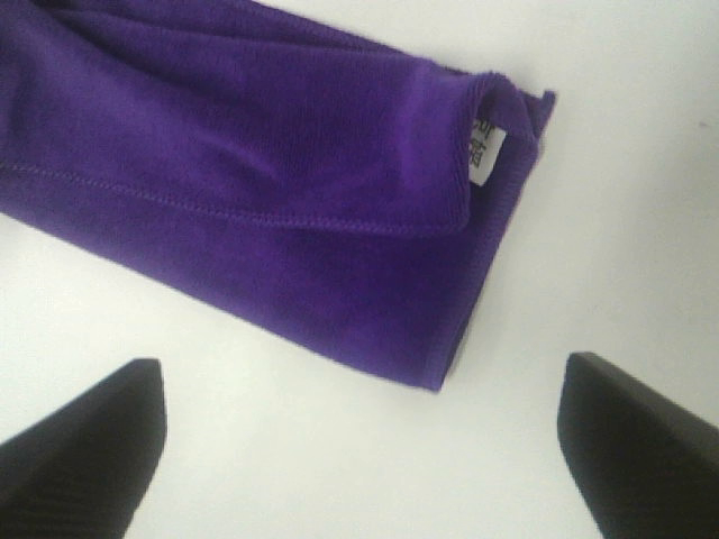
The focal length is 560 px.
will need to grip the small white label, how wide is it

Around 1.2 cm across.

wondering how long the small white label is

Looks like 2.3 cm.

